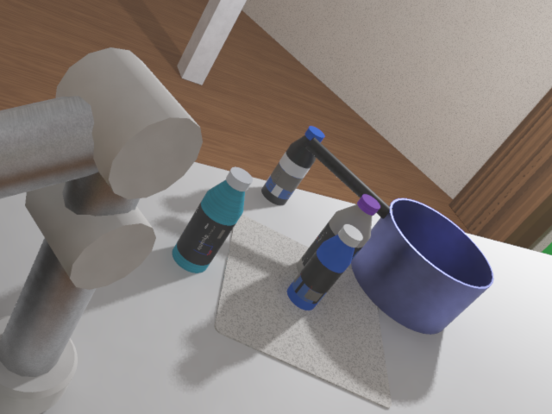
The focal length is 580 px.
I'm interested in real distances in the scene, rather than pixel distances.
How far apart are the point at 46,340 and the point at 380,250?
0.568 meters

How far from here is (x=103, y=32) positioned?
8.683 feet

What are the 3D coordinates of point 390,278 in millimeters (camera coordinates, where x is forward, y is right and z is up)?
(893, 175, -109)

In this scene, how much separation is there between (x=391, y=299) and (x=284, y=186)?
25.3 cm

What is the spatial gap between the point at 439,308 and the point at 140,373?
488 mm

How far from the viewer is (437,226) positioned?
3.394 feet

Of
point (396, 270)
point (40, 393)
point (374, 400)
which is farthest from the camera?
point (396, 270)

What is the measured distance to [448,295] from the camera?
0.873 meters

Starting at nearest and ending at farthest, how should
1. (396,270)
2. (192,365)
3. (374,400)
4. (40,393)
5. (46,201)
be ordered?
(46,201) → (40,393) → (192,365) → (374,400) → (396,270)

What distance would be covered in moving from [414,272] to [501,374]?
25.7 centimetres

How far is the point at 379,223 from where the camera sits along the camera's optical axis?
3.095 ft

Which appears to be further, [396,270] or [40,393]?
[396,270]

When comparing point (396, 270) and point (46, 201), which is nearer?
point (46, 201)

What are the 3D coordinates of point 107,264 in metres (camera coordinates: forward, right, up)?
(0.413, -0.120, -0.041)

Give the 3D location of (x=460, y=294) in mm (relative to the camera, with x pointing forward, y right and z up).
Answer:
(874, 274, -131)

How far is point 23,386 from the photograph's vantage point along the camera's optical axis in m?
0.476

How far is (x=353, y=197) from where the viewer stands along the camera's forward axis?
2.681 meters

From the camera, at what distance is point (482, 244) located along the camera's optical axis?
53.39 inches

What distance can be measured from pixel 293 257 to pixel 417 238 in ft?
0.904

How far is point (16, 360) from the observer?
1.551 ft

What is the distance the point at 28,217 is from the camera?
0.673m

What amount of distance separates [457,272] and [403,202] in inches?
6.29
